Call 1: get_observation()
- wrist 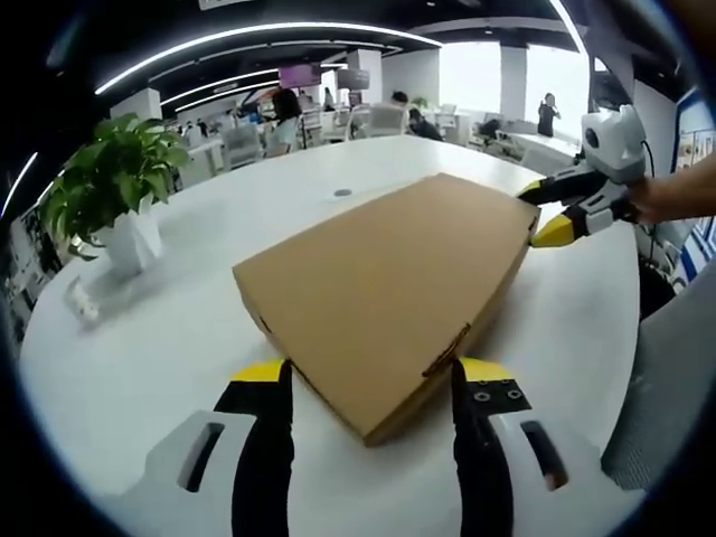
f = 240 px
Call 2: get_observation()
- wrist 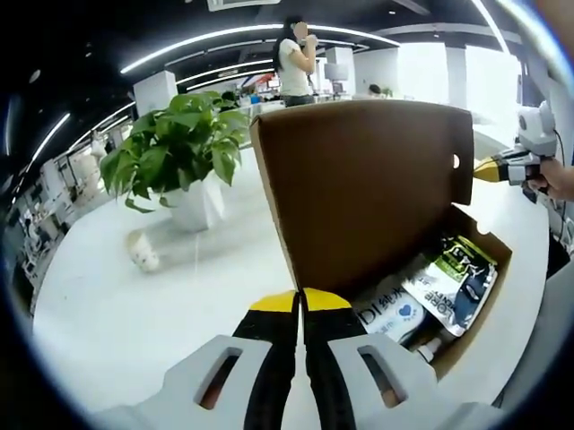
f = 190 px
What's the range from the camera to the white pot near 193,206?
Approx. 374 millimetres
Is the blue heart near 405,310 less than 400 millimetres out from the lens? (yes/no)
Yes
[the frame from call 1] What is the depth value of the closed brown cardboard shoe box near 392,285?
Approx. 144 millimetres
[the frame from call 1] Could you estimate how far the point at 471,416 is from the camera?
Approx. 61 millimetres
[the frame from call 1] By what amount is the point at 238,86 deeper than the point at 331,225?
Approx. 4198 millimetres
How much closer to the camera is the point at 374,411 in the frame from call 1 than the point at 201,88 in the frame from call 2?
4855 millimetres
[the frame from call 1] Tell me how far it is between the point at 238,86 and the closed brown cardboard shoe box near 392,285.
Approx. 7190 millimetres
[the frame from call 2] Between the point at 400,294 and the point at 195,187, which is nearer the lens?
The point at 400,294
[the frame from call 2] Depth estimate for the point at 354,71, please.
Approx. 4907 millimetres
